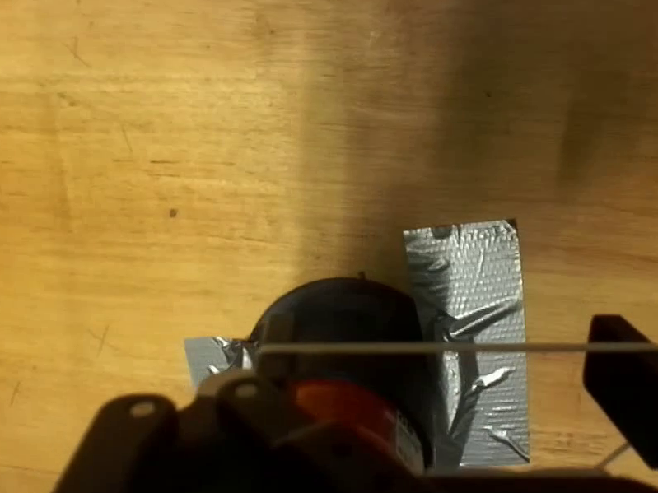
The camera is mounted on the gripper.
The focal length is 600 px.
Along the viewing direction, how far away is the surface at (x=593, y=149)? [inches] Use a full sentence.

The z-distance from the camera to the surface at (x=593, y=149) is 10 inches.

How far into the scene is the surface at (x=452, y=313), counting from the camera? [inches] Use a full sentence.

The surface at (x=452, y=313) sits 11 inches from the camera.

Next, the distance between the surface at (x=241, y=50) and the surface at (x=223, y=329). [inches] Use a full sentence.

Between the surface at (x=241, y=50) and the surface at (x=223, y=329), the distance is 5 inches.

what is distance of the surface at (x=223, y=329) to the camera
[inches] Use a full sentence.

The surface at (x=223, y=329) has a depth from the camera of 12 inches.

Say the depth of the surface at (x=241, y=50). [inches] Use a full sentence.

Relative to the camera, the surface at (x=241, y=50) sits at a depth of 10 inches.

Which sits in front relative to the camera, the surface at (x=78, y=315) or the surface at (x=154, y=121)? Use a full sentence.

In the comparison between the surface at (x=78, y=315) and the surface at (x=154, y=121), the closer to the camera is the surface at (x=154, y=121).

